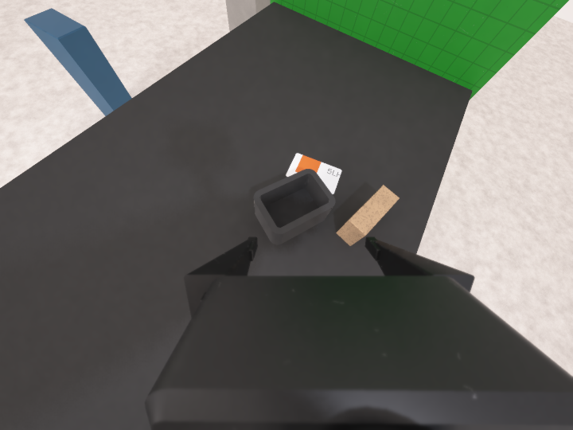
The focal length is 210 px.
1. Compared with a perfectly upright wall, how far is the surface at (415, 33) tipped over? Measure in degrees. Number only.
0
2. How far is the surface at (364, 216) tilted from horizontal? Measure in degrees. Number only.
0
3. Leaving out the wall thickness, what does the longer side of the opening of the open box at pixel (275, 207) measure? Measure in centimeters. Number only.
8
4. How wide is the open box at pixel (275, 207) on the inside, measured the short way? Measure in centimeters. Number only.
5
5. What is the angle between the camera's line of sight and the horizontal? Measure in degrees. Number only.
66
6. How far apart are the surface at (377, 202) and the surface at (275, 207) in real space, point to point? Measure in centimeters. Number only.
14
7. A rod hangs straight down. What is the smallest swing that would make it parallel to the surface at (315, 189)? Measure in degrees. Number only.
0
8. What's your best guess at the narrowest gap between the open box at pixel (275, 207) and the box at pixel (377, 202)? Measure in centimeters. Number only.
3
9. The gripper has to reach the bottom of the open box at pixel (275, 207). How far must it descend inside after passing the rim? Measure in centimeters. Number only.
4
